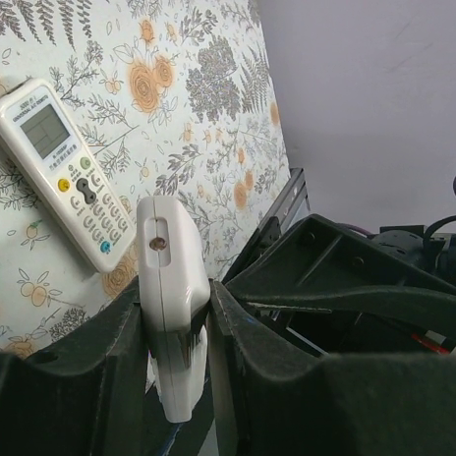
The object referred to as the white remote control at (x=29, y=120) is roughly 12.8 centimeters long.
